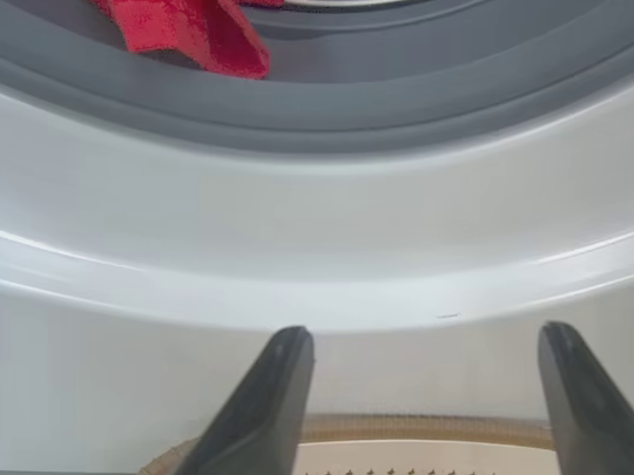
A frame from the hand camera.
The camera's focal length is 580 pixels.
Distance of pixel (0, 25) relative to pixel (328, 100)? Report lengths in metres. ~0.109m
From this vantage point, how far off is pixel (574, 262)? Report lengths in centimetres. ~22.4cm
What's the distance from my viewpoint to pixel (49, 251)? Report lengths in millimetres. ~258mm
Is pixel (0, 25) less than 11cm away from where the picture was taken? nope
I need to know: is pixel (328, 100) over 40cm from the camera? nope
